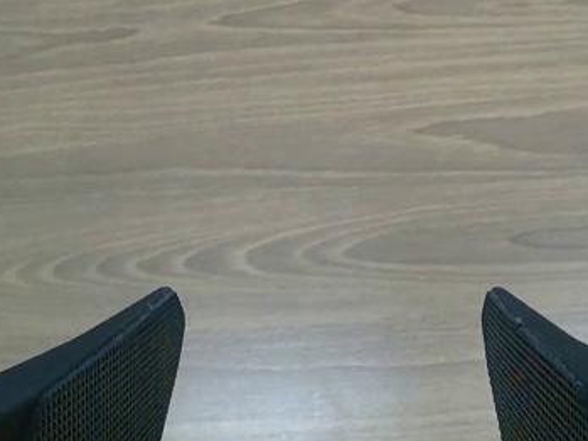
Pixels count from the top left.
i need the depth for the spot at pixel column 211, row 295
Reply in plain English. The spot at pixel column 211, row 295 appears at a camera distance of 38 centimeters.
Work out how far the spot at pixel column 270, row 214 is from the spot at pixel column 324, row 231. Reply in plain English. The straight-line distance between the spot at pixel column 270, row 214 and the spot at pixel column 324, row 231 is 3 centimeters.
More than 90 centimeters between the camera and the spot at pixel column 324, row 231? No.
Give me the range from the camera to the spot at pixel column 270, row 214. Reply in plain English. The spot at pixel column 270, row 214 has a depth from the camera of 39 centimeters.
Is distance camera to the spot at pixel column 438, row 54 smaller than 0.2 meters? No.
